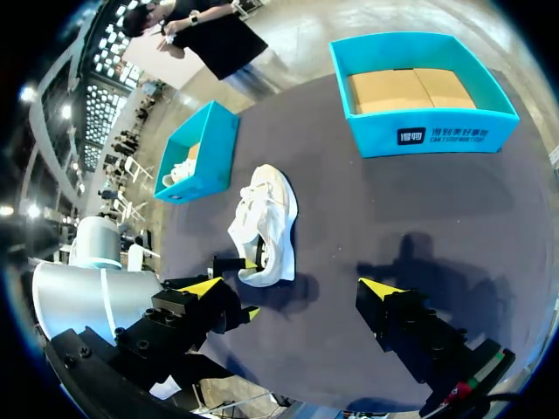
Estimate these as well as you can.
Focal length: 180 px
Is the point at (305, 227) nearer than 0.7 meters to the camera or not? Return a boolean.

true

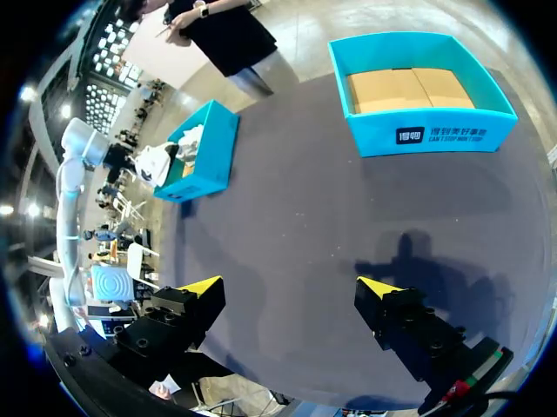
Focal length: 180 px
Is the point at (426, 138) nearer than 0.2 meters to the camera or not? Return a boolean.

false

